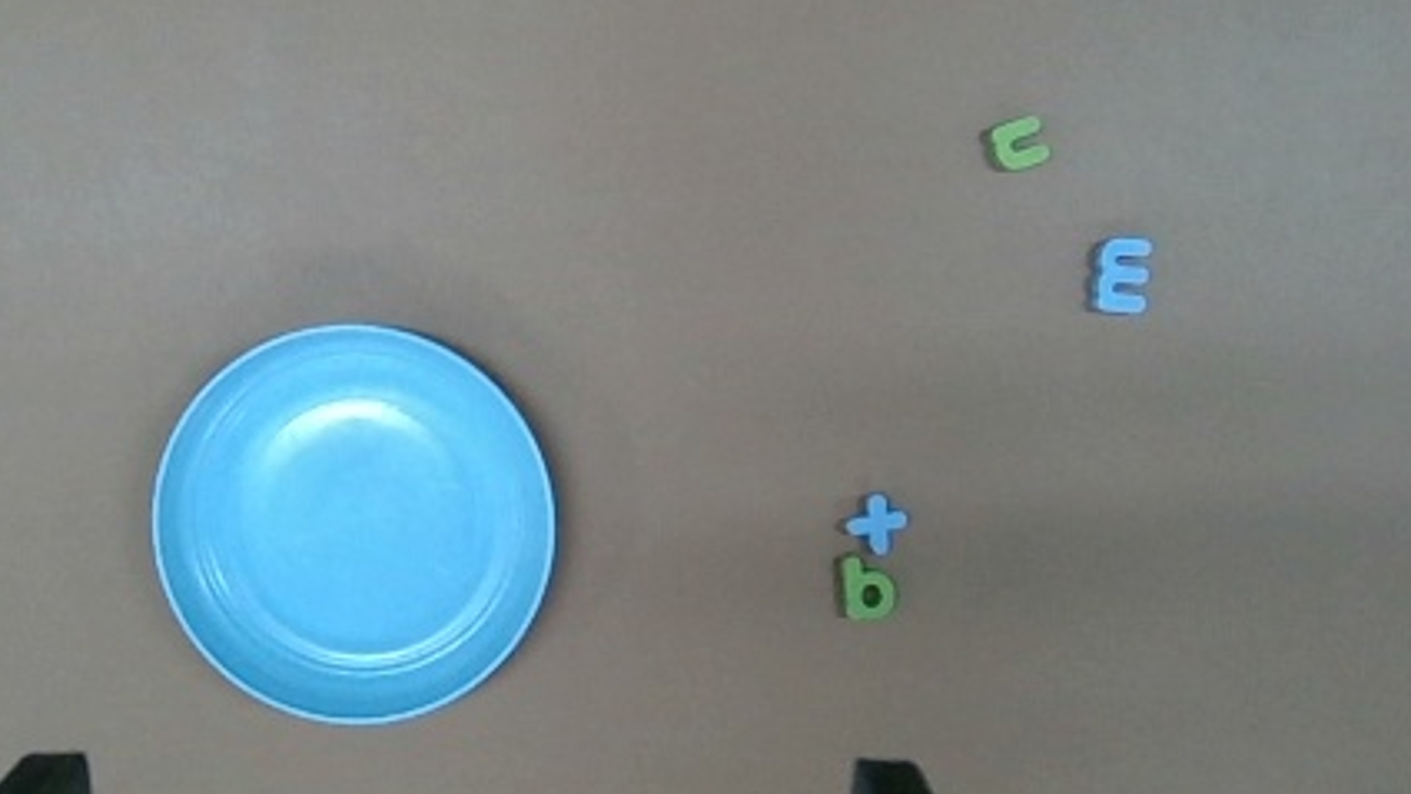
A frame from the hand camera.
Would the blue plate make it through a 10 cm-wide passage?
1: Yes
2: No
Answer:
2
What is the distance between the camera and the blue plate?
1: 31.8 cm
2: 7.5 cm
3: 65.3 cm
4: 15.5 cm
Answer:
3
